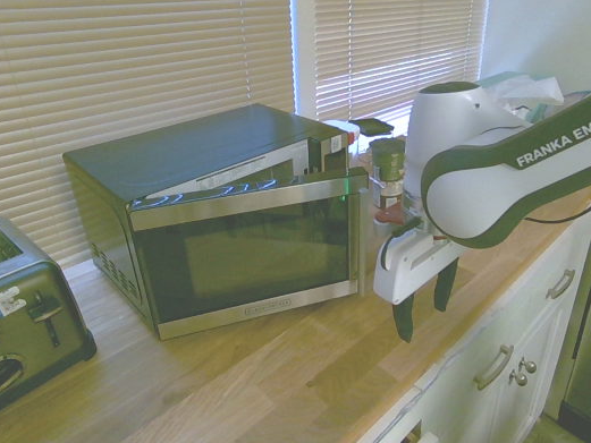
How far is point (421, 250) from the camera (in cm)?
55.0
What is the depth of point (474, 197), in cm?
39.5
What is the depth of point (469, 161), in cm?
40.0
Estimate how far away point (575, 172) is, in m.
0.352
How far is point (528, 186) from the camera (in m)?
0.374
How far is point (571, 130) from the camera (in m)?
0.346
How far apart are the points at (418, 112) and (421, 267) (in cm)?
19.3
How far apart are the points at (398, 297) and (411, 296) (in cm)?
4.5
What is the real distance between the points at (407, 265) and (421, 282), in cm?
5.3
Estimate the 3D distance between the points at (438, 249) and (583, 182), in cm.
26.0
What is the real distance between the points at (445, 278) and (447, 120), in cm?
26.7
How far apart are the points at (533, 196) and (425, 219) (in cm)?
18.3
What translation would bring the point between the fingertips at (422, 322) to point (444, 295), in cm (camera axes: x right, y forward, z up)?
3.3, 1.0, 3.7
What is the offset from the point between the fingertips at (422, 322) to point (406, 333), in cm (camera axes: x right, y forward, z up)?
-3.0, -4.4, -0.1
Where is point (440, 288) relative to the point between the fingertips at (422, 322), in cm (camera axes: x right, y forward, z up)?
2.9, 1.1, 4.6
